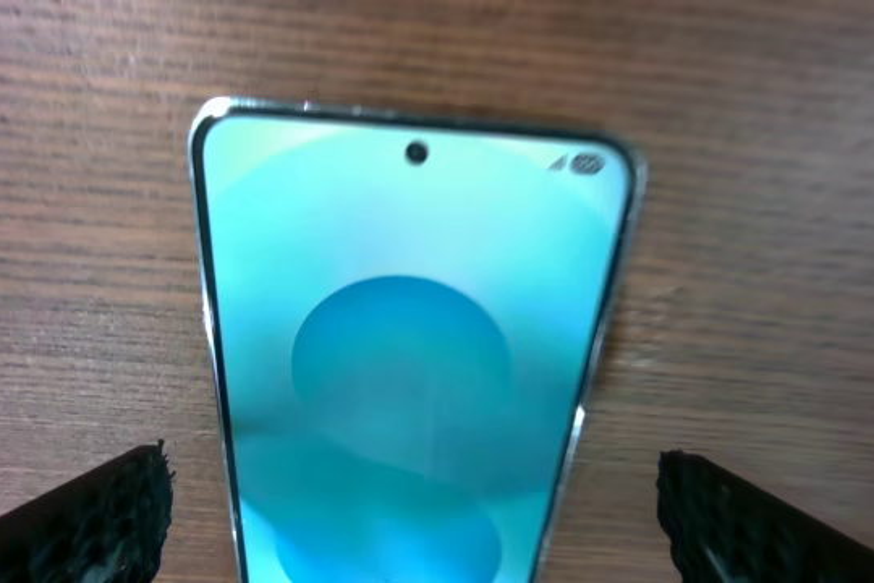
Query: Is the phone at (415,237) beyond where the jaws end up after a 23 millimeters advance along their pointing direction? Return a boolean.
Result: false
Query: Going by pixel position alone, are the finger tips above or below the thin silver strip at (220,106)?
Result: below
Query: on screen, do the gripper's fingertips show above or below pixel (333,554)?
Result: above
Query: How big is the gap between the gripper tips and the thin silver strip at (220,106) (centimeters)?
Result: 7.3 centimeters
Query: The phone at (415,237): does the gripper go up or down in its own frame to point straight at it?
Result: up
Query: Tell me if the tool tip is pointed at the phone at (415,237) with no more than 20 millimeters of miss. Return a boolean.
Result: false
